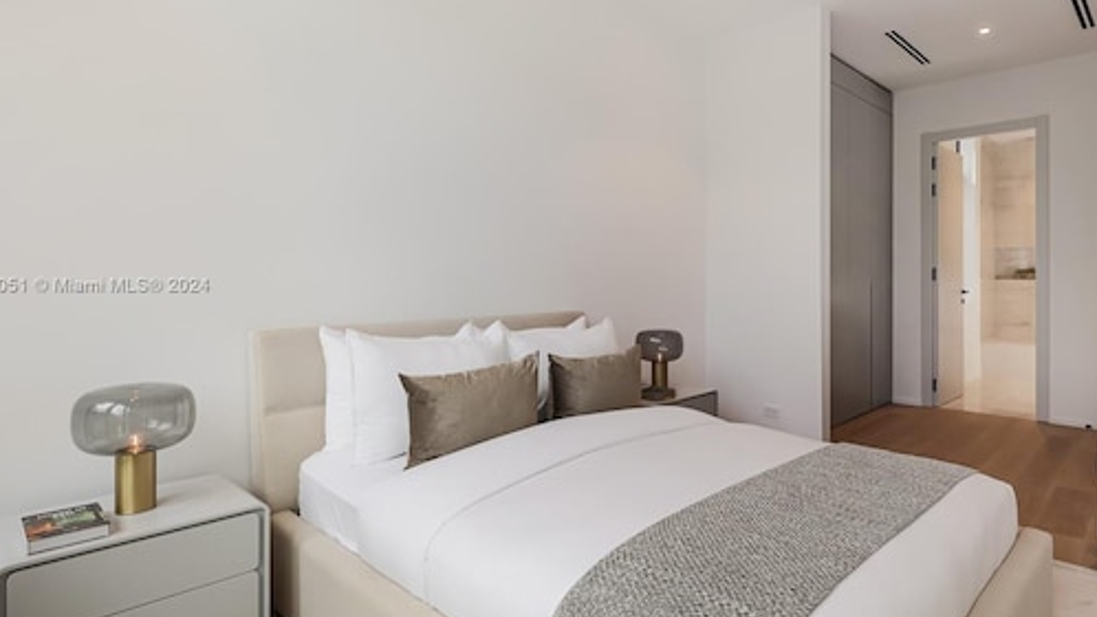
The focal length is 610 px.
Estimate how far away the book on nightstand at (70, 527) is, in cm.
164.2
